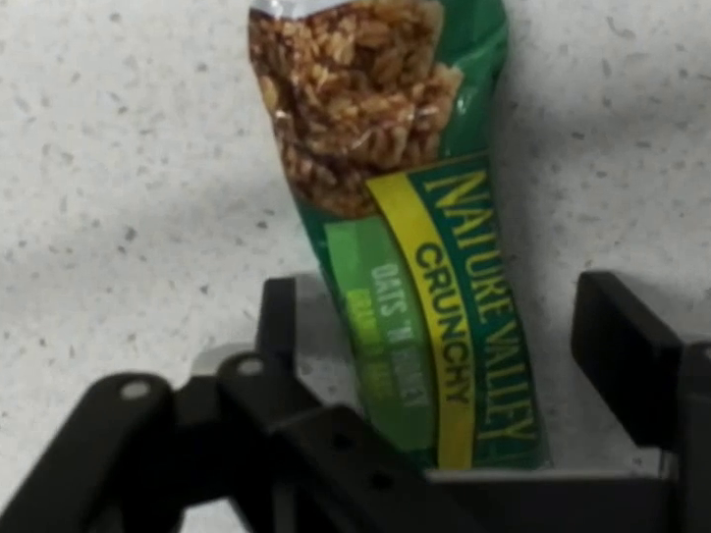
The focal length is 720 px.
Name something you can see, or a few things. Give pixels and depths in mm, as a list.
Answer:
- chocolate bar (399, 185): 138 mm

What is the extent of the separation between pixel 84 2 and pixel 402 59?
0.069 meters

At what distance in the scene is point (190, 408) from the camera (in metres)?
0.117

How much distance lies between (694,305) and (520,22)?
0.252ft

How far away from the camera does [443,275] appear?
0.142m

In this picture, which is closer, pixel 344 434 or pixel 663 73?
pixel 344 434

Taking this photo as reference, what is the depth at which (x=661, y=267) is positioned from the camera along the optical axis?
0.167 m

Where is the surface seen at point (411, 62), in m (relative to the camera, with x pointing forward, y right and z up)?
(0.139, 0.011, 0.040)

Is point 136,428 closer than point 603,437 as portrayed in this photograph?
Yes

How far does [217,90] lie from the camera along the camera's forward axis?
0.503 feet

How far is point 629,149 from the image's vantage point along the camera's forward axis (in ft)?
0.519

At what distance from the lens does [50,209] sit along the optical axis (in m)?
0.162

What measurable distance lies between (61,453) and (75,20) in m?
0.095

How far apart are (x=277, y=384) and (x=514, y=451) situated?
0.066 m

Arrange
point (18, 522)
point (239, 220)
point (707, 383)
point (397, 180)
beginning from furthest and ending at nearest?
point (239, 220) → point (397, 180) → point (707, 383) → point (18, 522)

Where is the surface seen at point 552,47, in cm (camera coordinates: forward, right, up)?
(15.1, 4.1, 4.6)

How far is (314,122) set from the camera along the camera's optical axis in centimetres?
14.0

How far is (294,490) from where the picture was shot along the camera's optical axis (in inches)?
3.78
